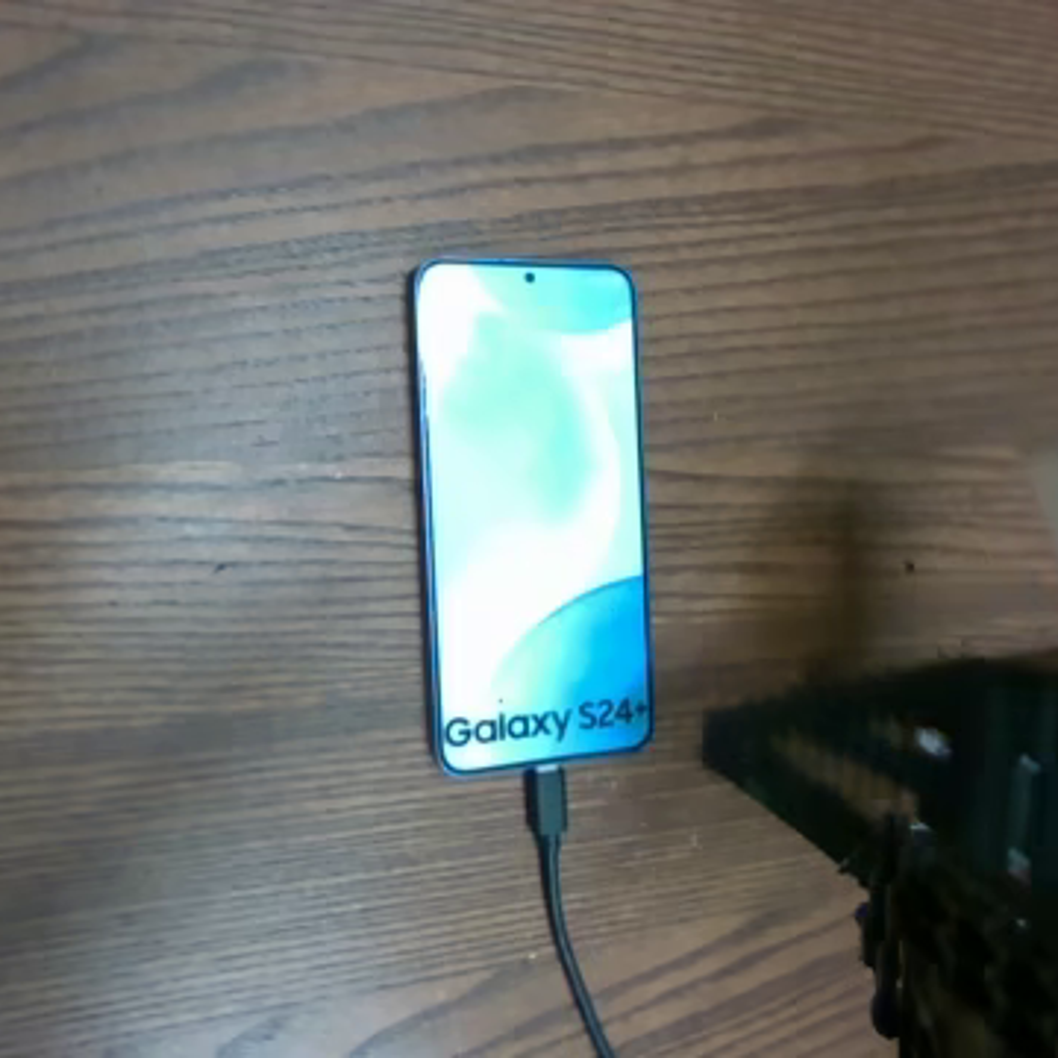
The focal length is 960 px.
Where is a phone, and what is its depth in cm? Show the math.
Location: (527, 395)
Opposite edges: (522, 261), (544, 763)
Size in pixels = sqrt((544 - 522)^2 + (763 - 261)^2) = 502 px
Actual size: about 15.6 cm
Distance from the camera = focal length * actual size / size in pixels = 960 * 15.6 / 502 = 29.8 cm
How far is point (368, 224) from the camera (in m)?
0.289
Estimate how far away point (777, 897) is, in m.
0.339
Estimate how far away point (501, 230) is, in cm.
30.3
